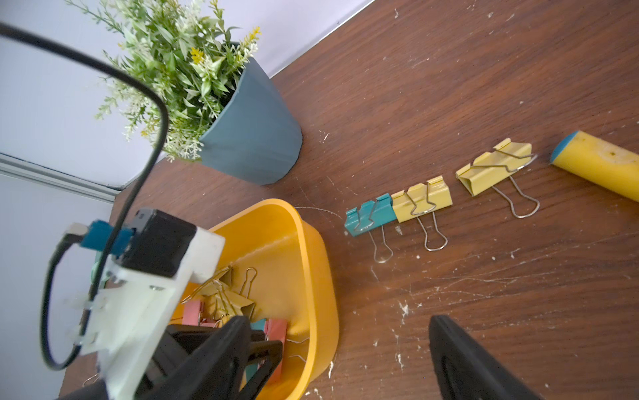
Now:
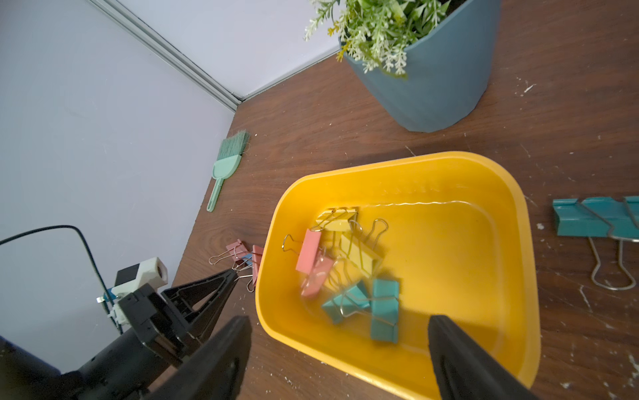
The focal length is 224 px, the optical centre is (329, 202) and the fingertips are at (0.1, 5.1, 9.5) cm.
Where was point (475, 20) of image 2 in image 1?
[251, 105]
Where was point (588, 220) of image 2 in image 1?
[362, 220]
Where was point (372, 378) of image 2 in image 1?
out of view
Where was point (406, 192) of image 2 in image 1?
[253, 241]
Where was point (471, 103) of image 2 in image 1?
[293, 155]
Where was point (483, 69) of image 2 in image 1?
[285, 132]
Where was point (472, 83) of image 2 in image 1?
[280, 144]
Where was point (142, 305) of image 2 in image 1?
out of view
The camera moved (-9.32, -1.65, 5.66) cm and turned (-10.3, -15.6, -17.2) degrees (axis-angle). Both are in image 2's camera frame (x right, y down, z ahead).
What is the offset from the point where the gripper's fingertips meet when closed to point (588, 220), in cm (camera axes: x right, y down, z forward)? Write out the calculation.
Same point in image 1: (362, 220)
Lens distortion: small
Corrected for the turn = (362, 220) rotated by (10.3, 15.6, 17.2) degrees = (426, 199)
Shift in x = 426 - 588 = -162 px
Pixels from centre = 426 - 329 = 97 px
Depth = (focal length · move right - pixels from centre · move ahead) / shift = (224 · (-9.32) - 97 · 5.66) / (-162) = (-2087.68 - 549.02) / (-162) = -2636.7 / (-162) = 16.3 cm
Right of the camera = (x - centre x) · depth / focal length = (588 - 329) · 16.3 / 224 = 18.8 cm
Down from the camera = (y - centre y) · depth / focal length = (220 - 202) · 16.3 / 224 = 1.3 cm
Offset = (right, down, depth) - fingertips = (18.8, 1.3, 16.3) - (0.1, 5.1, 9.5) = (18.7, -3.8, 6.8) cm
Is that point where the fingertips would close? no
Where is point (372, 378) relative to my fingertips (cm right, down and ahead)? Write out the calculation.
Same point in image 1: out of view, so can't triangulate
Depth ≈ 15.5 cm
Right of the camera ≈ 2.9 cm
Down from the camera ≈ 11.4 cm
Offset = (right, down, depth) - fingertips = (2.9, 11.4, 15.5) - (0.1, 5.1, 9.5) = (2.8, 6.3, 6.0) cm
Is that point where the fingertips would close? no
